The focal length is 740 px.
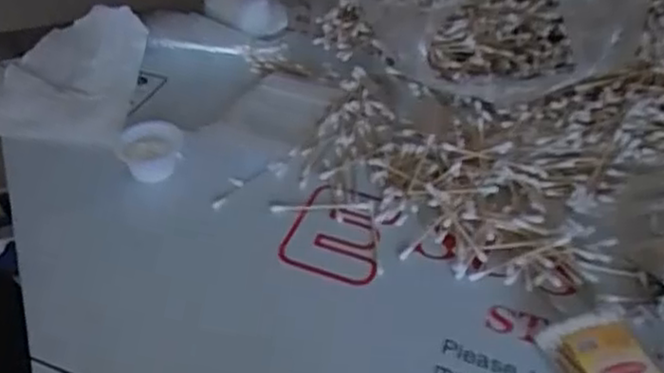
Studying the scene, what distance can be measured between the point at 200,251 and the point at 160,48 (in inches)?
10.55

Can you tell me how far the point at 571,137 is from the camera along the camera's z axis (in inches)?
22.93

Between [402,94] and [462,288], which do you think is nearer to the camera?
[462,288]

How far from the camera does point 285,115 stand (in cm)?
63.8

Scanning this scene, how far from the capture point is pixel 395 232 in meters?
0.537

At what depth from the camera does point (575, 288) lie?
1.665 feet

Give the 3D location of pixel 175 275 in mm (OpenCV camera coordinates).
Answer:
(-113, 64, 525)

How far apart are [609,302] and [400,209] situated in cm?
14.9

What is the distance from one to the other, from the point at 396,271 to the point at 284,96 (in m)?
0.217

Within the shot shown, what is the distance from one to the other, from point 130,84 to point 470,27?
12.72 inches

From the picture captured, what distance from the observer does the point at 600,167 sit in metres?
0.566

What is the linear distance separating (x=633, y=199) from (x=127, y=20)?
467 millimetres

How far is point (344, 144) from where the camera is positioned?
61.7cm

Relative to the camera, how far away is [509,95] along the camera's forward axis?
0.616 meters

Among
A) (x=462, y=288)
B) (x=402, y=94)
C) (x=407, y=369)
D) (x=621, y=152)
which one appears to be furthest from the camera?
(x=402, y=94)

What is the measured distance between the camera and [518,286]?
504mm

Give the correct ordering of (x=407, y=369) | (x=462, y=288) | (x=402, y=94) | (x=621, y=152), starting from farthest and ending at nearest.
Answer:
(x=402, y=94)
(x=621, y=152)
(x=462, y=288)
(x=407, y=369)

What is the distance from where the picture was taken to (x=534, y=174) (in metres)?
0.571

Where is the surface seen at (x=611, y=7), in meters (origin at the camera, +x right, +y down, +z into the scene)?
(0.243, -0.158, 0.667)

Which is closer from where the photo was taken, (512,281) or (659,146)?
(512,281)

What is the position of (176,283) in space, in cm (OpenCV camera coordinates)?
(-11.1, 6.9, 52.2)

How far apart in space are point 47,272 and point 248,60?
0.285m

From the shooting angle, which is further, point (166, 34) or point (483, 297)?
point (166, 34)
